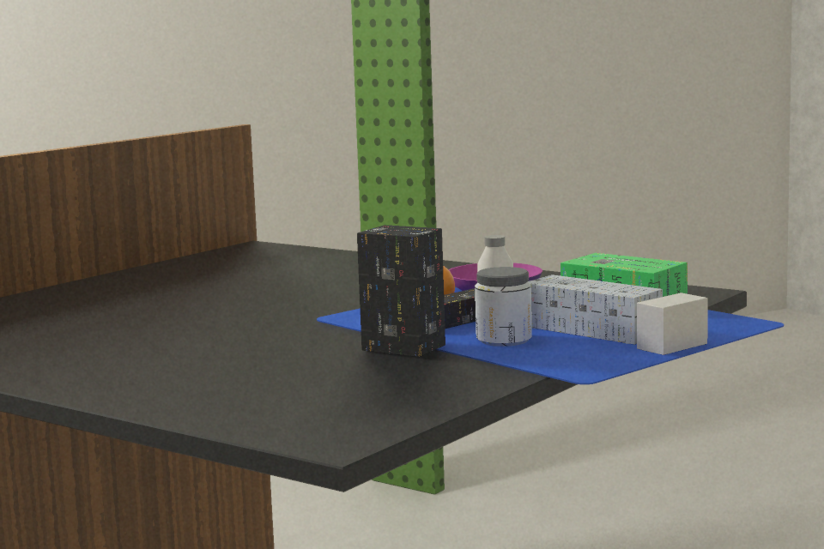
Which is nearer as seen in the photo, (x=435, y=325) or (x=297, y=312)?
(x=435, y=325)

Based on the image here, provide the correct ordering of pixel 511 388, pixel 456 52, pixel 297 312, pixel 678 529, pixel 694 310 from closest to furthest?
1. pixel 511 388
2. pixel 694 310
3. pixel 297 312
4. pixel 678 529
5. pixel 456 52

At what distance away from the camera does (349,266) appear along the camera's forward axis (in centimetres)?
259.9

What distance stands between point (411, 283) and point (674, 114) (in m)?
3.487

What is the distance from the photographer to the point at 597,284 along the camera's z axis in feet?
6.640

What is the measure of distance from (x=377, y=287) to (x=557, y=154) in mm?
3107

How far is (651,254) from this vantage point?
523.8 cm

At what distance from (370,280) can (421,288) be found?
0.076 metres

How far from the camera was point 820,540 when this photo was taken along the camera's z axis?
10.707 feet

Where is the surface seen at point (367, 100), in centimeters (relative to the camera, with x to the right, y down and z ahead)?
(-11.2, -44.0, 355.6)

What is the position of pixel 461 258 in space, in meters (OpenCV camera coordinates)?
(0.169, -0.054, 4.813)

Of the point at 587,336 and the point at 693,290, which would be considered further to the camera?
the point at 693,290

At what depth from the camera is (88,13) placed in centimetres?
404.1

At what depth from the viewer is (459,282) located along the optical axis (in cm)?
225.6

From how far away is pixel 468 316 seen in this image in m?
2.099

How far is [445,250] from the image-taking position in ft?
15.664

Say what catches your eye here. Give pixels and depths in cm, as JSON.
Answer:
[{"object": "box", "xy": [672, 323], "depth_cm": 188.1}]

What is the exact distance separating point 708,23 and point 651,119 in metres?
0.431
